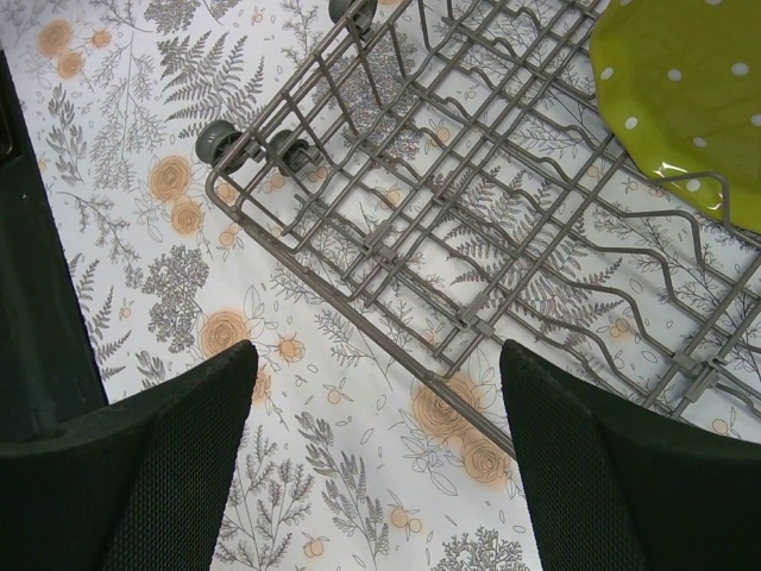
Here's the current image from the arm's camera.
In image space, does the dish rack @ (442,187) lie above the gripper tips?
Yes.
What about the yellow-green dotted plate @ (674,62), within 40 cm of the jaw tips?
Yes.
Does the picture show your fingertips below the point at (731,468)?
No.
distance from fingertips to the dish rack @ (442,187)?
20.6 cm.
